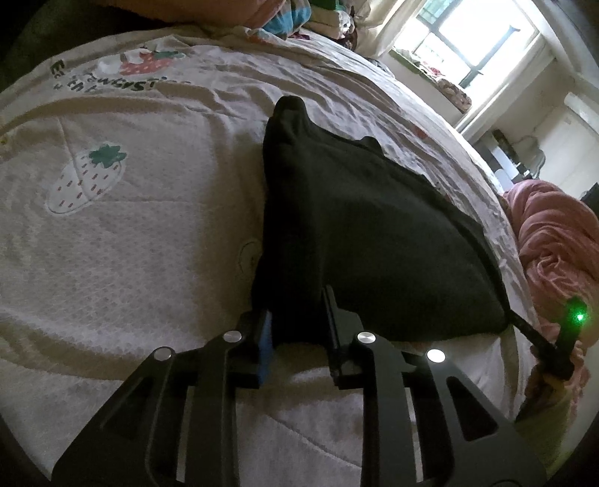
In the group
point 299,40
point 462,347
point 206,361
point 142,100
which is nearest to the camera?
point 206,361

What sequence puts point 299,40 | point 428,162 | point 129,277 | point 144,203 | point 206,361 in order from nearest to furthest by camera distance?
point 206,361 < point 129,277 < point 144,203 < point 428,162 < point 299,40

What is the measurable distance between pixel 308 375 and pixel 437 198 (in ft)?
1.004

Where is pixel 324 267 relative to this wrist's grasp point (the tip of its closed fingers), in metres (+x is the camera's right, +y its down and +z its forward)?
(0.016, -0.018, 0.011)

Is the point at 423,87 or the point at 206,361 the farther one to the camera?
the point at 423,87

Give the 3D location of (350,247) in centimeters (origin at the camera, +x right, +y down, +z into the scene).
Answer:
(3.8, 0.6, 16.5)

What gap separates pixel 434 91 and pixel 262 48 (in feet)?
8.962

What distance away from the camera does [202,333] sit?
0.334 ft

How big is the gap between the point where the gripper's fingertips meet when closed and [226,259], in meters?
0.049

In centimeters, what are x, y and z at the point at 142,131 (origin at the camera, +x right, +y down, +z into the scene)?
(-13.4, -9.3, 14.9)

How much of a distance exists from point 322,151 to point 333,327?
174 mm

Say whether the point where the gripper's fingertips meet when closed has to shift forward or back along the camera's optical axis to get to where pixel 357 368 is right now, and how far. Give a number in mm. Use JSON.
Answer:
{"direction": "back", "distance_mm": 62}

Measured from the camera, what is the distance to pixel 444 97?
6.535 feet

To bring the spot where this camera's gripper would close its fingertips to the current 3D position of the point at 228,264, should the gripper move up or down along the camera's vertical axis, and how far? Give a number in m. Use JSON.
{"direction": "up", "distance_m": 0.020}

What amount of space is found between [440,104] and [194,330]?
3155 millimetres

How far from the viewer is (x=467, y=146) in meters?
1.175

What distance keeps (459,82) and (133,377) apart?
4026mm

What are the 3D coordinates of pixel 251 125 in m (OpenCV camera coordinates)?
(-0.049, -0.117, 0.214)

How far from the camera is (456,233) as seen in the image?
0.280 meters

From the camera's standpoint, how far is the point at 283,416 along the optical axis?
0.095m

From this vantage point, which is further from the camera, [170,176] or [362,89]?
[362,89]

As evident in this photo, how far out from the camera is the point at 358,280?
15.4 centimetres

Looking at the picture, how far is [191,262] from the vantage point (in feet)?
0.397

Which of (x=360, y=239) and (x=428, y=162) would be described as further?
(x=428, y=162)

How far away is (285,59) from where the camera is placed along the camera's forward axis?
0.373 meters

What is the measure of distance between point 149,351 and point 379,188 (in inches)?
9.47

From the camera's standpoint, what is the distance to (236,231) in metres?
0.147
